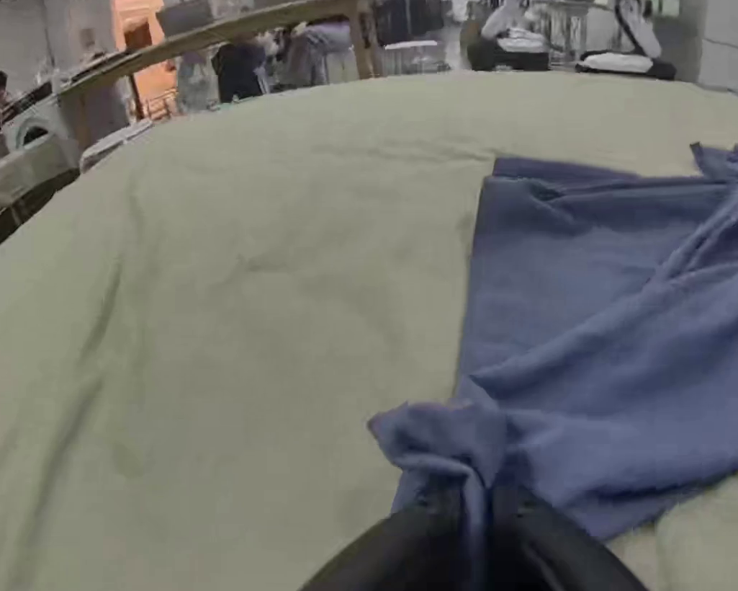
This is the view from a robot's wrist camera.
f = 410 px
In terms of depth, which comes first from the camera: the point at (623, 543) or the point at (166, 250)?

point at (623, 543)

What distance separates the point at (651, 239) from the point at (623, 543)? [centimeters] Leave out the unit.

20.2

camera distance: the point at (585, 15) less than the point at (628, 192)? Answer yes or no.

No.

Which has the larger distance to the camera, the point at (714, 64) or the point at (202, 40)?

point at (714, 64)

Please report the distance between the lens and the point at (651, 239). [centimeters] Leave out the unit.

22.2

